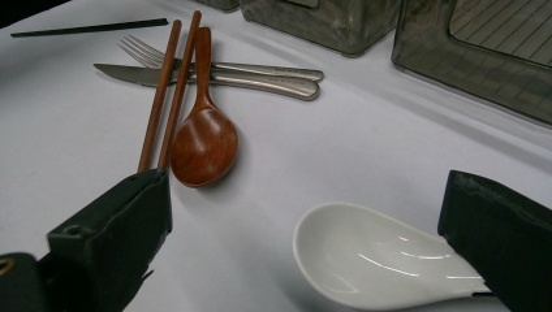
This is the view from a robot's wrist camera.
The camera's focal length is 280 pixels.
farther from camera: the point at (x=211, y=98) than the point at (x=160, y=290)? Yes
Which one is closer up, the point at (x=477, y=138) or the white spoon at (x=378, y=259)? white spoon at (x=378, y=259)
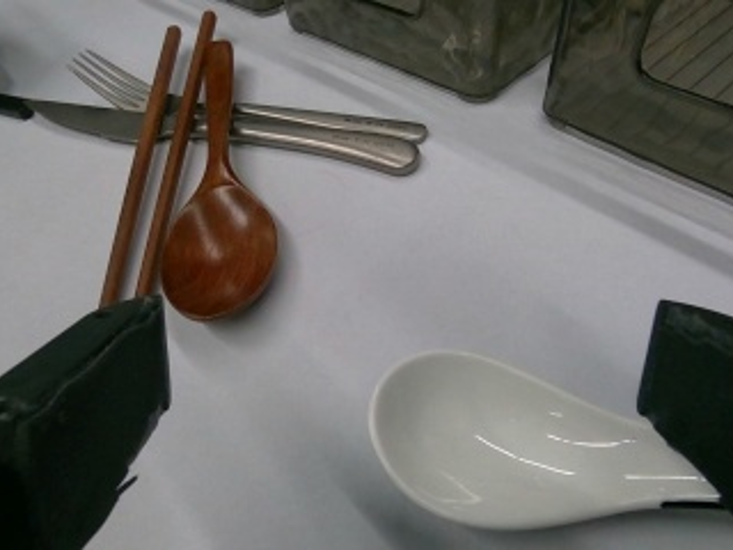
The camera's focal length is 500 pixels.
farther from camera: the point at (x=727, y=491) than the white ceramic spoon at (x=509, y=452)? No
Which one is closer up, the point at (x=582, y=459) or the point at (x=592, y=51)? point at (x=582, y=459)
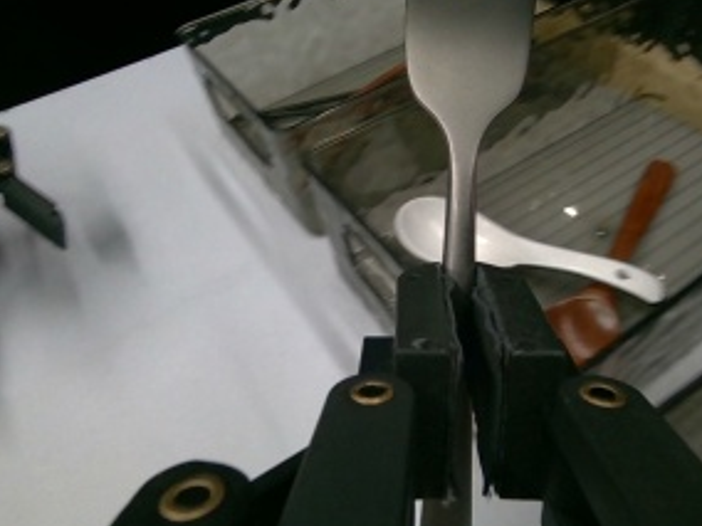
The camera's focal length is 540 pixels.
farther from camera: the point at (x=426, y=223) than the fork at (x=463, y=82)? Yes
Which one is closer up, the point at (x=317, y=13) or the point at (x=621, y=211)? point at (x=621, y=211)
